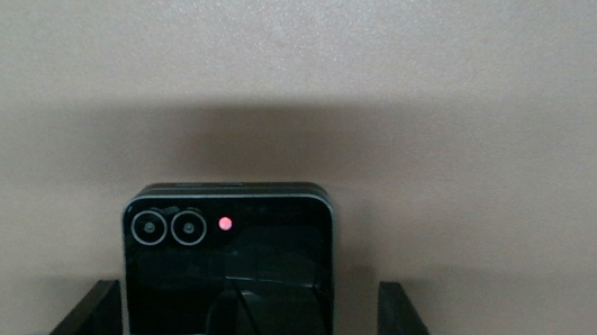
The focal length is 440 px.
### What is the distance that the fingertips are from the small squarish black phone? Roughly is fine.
3cm

